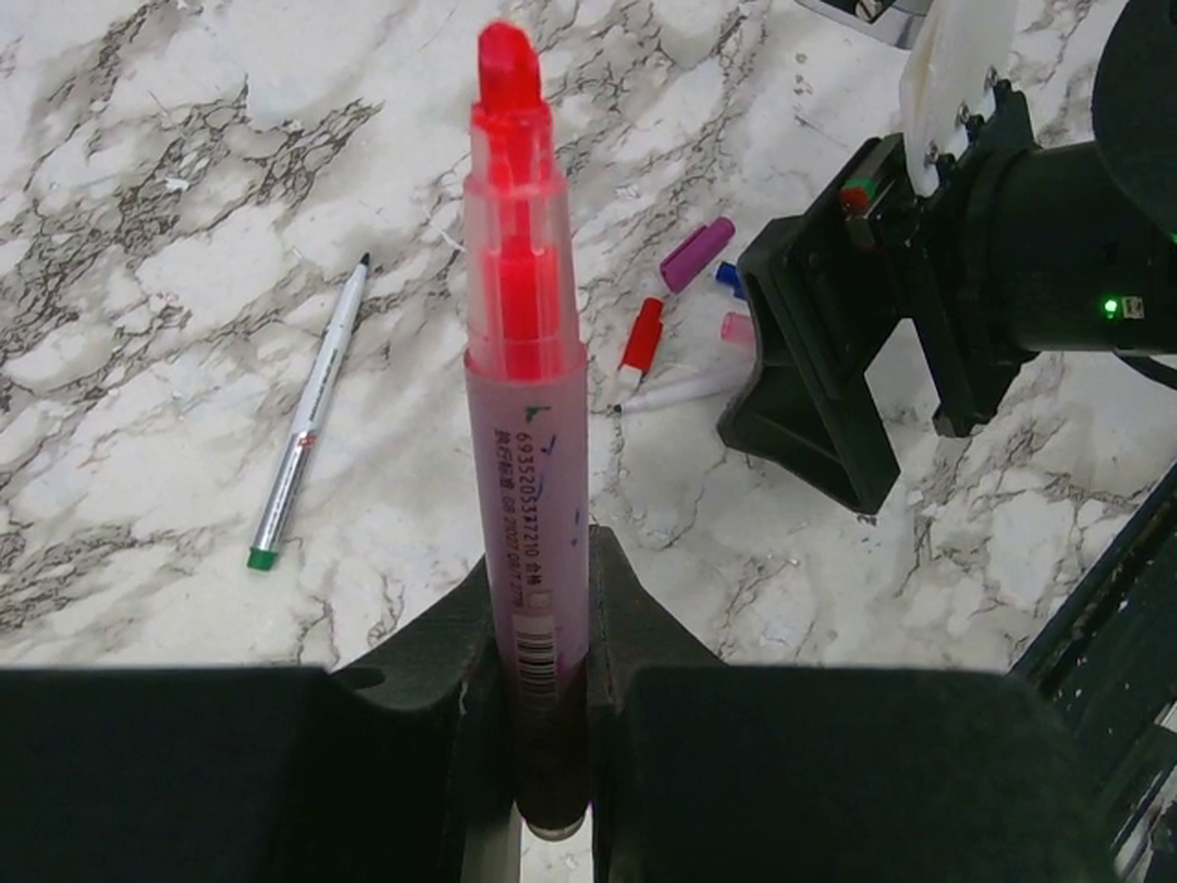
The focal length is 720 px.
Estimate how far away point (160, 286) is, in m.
0.291
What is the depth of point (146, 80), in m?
0.305
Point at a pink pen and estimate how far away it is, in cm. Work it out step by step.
Pixel: (525, 354)
Edge pixels: (474, 432), (586, 427)
Apparent size = √((586 - 474)² + (432 - 427)²) = 112 px
Physical size ≈ 1.0 cm
Distance from the camera = focal length · physical size / apparent size = 720 · 1.0 / 112 = 6.4 cm
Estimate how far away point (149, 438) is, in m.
0.280
